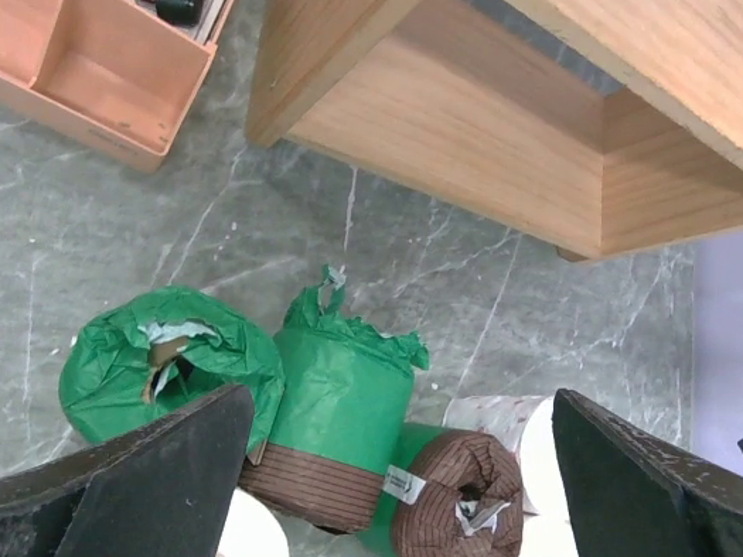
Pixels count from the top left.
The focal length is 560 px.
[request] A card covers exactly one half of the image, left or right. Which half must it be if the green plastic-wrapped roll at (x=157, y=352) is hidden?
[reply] Left.
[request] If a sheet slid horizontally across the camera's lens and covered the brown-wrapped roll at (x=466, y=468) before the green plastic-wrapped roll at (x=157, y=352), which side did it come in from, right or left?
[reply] Right.
